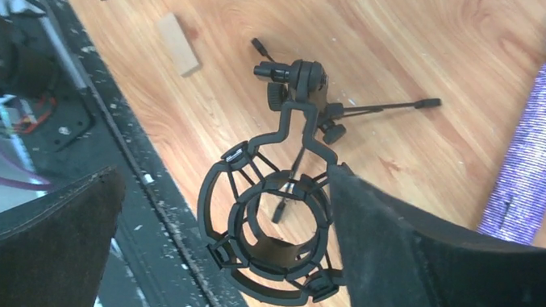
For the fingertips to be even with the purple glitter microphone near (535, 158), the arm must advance 84 millimetres.
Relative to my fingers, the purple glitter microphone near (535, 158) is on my right.
